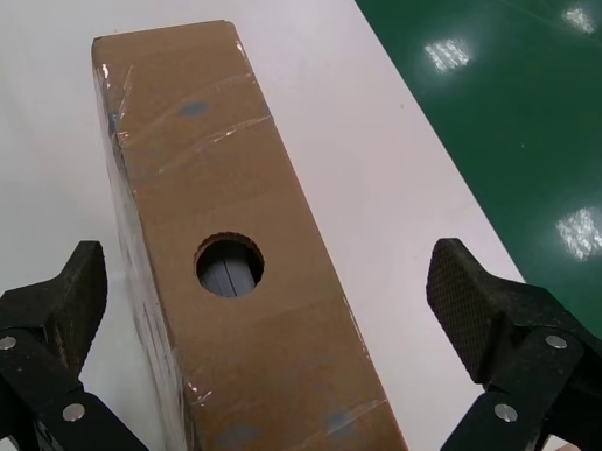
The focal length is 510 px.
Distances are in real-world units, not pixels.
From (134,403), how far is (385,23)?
0.422 meters

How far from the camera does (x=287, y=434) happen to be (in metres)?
0.126

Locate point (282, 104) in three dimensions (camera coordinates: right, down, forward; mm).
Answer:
(-18, -108, 455)

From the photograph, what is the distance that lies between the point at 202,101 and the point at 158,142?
0.81 inches

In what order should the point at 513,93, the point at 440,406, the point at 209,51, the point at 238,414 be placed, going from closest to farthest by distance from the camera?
the point at 238,414 → the point at 209,51 → the point at 440,406 → the point at 513,93

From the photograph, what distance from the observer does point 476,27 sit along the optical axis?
1.788 feet

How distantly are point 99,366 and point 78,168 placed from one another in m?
0.160

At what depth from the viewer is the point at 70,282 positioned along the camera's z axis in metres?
0.117

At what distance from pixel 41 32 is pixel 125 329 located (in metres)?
0.288

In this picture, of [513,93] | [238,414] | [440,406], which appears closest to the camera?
[238,414]

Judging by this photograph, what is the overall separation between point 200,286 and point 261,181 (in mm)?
37

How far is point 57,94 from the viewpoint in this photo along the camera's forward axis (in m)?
0.415

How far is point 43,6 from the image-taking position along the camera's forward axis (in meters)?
0.450

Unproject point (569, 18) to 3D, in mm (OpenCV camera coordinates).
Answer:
(280, -219, 574)

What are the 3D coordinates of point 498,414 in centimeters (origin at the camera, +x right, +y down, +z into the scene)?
(3.1, 3.0, 8.4)

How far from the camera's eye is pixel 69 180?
1.271 ft

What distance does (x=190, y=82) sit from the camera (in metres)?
0.161

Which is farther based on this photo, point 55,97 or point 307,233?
point 55,97

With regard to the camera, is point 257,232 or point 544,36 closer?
point 257,232

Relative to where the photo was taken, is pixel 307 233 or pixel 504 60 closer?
pixel 307 233

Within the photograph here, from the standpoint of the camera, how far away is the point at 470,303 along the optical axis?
131 mm

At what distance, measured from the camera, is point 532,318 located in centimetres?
11.5

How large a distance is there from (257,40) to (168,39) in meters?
0.333
